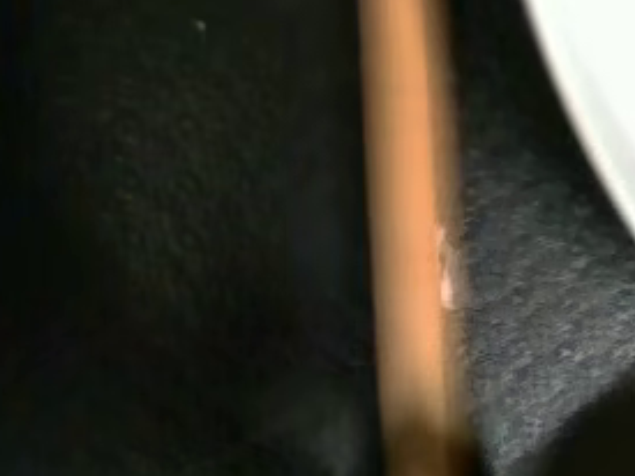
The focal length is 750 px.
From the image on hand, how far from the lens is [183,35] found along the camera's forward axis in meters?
0.09

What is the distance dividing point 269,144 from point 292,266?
0.01 meters

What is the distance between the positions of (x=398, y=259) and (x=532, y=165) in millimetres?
20

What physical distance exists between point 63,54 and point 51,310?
0.03 m

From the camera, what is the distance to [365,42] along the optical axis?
0.09 m

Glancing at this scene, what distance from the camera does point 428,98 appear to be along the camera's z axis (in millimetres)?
84

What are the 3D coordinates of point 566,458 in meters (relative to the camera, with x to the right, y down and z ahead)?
(0.033, 0.029, 0.095)

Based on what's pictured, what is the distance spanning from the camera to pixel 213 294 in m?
0.09

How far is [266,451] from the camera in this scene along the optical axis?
0.318ft

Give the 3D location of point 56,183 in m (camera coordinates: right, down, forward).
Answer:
(-0.030, -0.006, 0.093)

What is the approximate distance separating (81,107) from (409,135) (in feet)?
0.12

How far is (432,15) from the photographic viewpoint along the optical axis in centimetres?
8.4

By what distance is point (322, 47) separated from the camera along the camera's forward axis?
88mm

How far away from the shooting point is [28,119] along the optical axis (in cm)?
9.2

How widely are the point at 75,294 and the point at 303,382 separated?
0.096 ft

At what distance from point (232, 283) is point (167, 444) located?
0.02m

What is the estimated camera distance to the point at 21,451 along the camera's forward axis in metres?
0.10

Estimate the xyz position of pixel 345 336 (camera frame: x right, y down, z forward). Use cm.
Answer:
(0.4, 1.2, 9.4)
